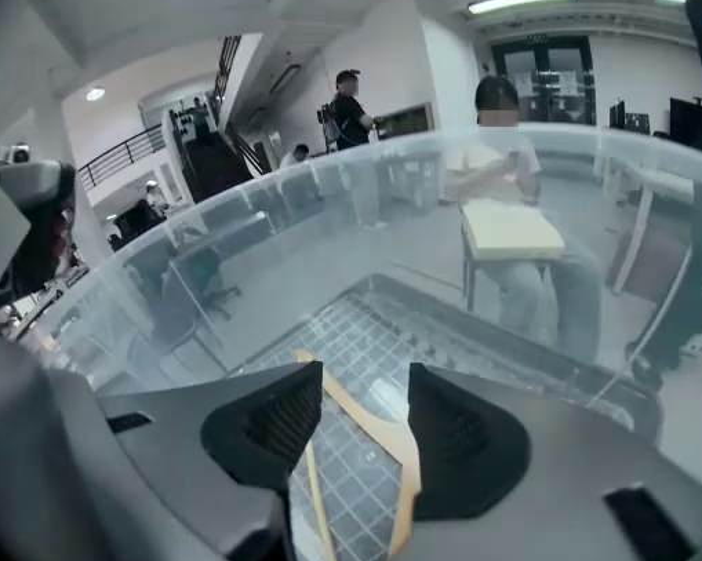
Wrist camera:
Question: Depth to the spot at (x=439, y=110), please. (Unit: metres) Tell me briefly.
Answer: The spot at (x=439, y=110) sits about 1.77 m away.

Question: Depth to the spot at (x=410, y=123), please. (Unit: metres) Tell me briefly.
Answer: The spot at (x=410, y=123) sits about 2.03 m away.

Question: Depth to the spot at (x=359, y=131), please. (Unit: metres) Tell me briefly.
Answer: The spot at (x=359, y=131) sits about 1.72 m away.

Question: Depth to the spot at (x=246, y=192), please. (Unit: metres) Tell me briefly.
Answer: The spot at (x=246, y=192) sits about 0.30 m away.

